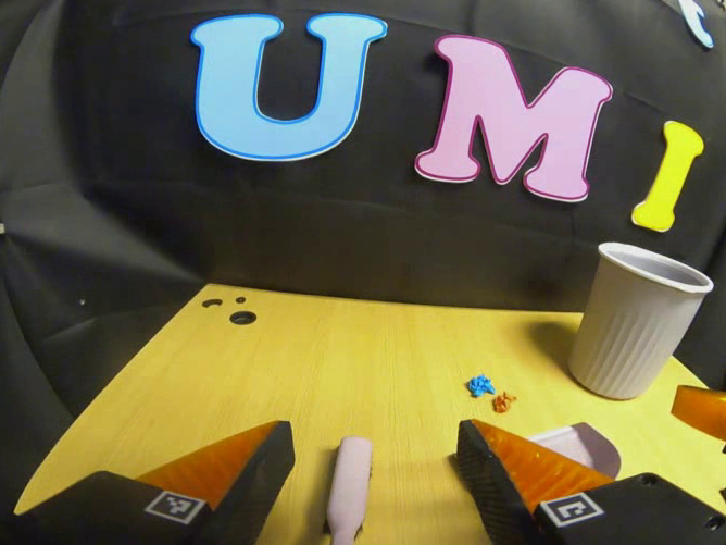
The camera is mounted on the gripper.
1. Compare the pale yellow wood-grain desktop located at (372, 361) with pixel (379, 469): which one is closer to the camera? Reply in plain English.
In this photo, of the pale yellow wood-grain desktop located at (372, 361) and pixel (379, 469), the one closer to the camera is pixel (379, 469).
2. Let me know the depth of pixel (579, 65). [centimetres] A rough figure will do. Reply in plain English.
Along the camera's viewing axis, pixel (579, 65) is 44 cm out.
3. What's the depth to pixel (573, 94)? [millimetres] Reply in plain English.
Pixel (573, 94) has a depth from the camera of 467 mm.
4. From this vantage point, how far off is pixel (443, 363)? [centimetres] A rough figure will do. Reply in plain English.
The camera sees pixel (443, 363) at a depth of 56 cm.
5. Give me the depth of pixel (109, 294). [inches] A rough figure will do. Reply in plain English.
In this image, the depth of pixel (109, 294) is roughly 24 in.
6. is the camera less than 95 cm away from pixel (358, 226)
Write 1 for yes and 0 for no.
1
